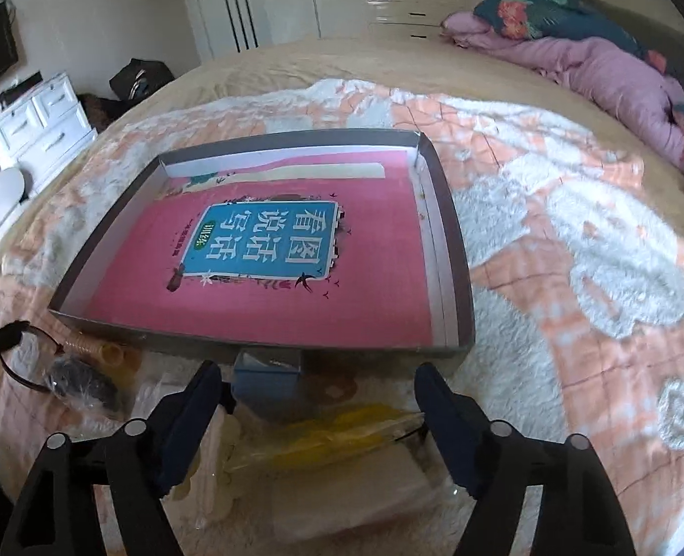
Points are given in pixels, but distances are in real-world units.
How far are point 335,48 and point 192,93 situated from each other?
57.4 centimetres

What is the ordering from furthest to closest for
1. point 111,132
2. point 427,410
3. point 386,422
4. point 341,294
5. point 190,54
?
1. point 190,54
2. point 111,132
3. point 341,294
4. point 386,422
5. point 427,410

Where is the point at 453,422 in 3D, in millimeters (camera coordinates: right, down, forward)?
(34, 42, 79)

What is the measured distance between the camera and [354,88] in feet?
1.339

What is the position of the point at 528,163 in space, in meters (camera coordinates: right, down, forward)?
(0.208, -0.127, 0.275)

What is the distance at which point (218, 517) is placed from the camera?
100 millimetres

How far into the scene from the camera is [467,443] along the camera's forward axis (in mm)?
69

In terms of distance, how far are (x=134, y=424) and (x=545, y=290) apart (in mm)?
231

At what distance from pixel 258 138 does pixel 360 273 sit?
193 millimetres

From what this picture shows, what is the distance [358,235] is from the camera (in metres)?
0.230

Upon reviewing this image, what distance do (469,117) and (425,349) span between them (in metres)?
0.345

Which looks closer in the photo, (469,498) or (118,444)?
(118,444)

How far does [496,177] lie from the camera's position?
0.895 ft

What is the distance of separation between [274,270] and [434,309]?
11.3 cm

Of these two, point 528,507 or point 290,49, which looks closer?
point 528,507

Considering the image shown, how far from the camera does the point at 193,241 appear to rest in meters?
0.237

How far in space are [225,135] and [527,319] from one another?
1.418ft

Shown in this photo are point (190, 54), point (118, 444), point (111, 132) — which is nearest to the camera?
point (118, 444)

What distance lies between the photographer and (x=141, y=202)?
0.276 metres

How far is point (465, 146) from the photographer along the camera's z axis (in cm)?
30.4

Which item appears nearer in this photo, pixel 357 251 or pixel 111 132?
pixel 357 251

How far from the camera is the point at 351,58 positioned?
29.18 inches

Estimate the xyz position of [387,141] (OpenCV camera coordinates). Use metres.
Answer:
(0.047, -0.135, 0.279)
